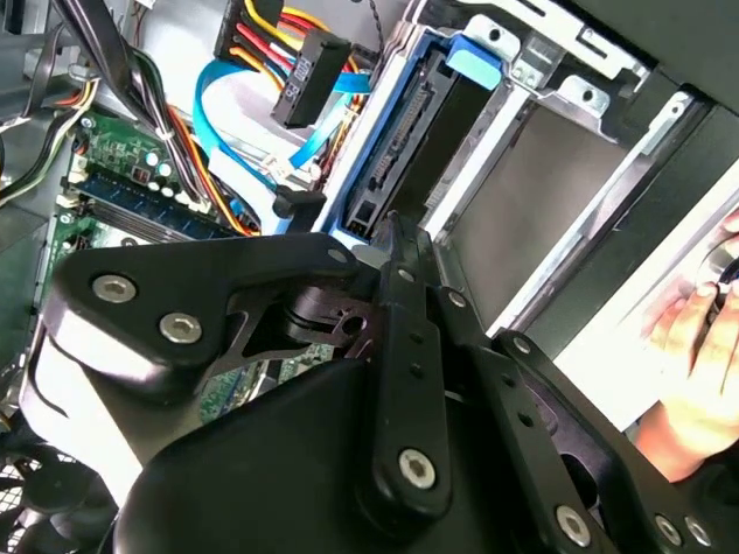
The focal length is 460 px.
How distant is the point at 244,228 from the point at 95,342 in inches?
8.86

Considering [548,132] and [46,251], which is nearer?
[548,132]

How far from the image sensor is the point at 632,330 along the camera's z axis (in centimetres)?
38.7

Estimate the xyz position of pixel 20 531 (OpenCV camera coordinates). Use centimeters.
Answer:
(-22.1, 16.1, 29.1)

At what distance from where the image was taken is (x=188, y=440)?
0.061 m

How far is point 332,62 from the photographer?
0.375 feet

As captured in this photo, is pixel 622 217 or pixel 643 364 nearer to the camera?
pixel 622 217

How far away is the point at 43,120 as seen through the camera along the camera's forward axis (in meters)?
0.291

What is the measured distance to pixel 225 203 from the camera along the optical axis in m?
0.262

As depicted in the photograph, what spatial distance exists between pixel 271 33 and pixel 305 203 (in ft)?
0.159

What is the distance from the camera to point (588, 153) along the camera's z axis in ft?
0.654

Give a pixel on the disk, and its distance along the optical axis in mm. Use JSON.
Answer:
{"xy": [405, 138], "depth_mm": 158}

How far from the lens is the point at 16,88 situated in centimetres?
21.6

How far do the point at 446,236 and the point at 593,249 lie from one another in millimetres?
184

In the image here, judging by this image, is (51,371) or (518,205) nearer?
(51,371)

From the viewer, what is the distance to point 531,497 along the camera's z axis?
68mm

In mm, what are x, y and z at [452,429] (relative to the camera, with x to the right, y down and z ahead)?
(15, 28, 86)

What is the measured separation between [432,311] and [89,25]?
0.532 ft
